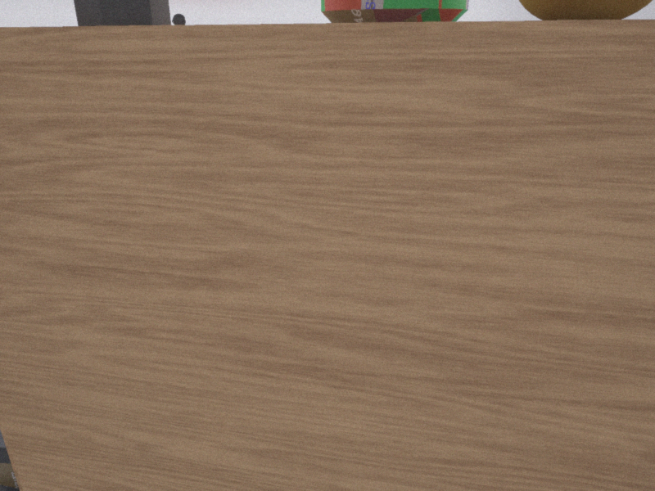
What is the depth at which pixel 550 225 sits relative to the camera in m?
0.207

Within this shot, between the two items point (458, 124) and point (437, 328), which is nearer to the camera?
point (458, 124)

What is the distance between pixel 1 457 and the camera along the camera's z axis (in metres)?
0.743

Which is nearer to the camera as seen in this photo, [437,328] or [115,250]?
[437,328]

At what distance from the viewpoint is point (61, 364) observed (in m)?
0.297

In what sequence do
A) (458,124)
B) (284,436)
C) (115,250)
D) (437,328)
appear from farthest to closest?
1. (284,436)
2. (115,250)
3. (437,328)
4. (458,124)

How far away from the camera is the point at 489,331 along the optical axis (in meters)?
0.230

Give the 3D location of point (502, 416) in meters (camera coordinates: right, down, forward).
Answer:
(0.082, 0.080, 0.245)

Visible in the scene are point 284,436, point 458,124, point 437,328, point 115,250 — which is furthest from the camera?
point 284,436

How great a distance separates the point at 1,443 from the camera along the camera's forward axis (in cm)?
74.4

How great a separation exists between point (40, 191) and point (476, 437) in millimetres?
243

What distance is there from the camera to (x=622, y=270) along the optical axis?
0.207 metres

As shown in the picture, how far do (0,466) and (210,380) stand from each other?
0.671 m

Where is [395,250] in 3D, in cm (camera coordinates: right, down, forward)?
(3.0, 0.2, 22.5)

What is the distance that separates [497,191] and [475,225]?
0.053 ft

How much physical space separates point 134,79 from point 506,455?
243 millimetres

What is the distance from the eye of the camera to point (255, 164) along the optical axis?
225 millimetres

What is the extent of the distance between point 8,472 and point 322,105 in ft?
2.653

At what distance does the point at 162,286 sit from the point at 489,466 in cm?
18.5

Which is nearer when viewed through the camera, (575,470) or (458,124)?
(458,124)

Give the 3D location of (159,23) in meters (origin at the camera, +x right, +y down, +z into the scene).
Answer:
(-0.083, -0.109, 0.257)

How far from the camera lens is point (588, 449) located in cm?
24.2

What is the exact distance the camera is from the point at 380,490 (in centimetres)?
28.0
